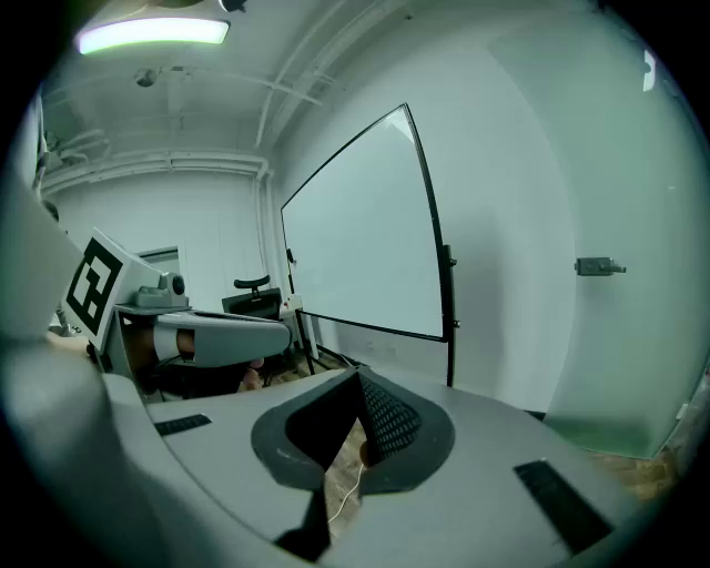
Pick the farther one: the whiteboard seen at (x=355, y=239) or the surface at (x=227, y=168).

The surface at (x=227, y=168).

